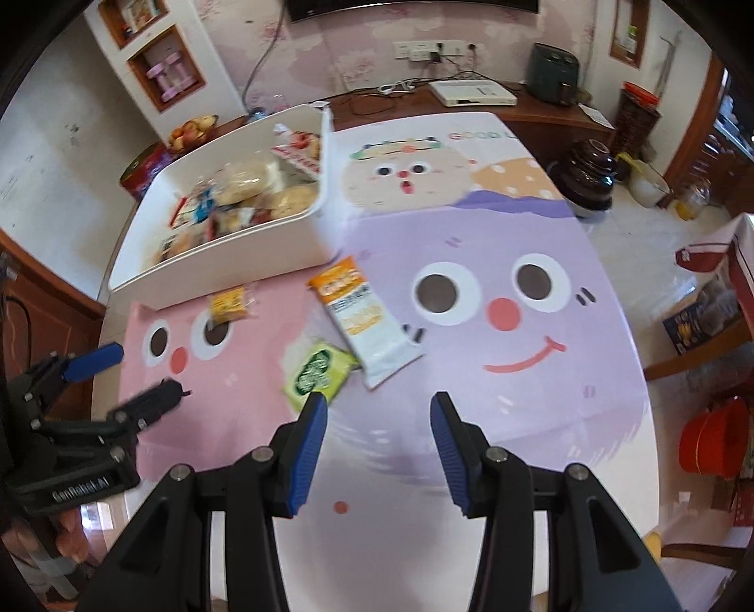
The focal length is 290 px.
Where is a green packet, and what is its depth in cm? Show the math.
Location: (325, 368)
Endpoints: (295, 410), (339, 348)
Size in pixels = √((339 - 295)² + (410 - 348)²) = 76 px
Physical size ≈ 6.6 cm
Distance from the camera = focal length · physical size / size in pixels = 290 · 6.6 / 76 = 25.2 cm
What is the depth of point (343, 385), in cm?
24.7
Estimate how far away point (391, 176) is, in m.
0.34
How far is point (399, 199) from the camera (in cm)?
31.7
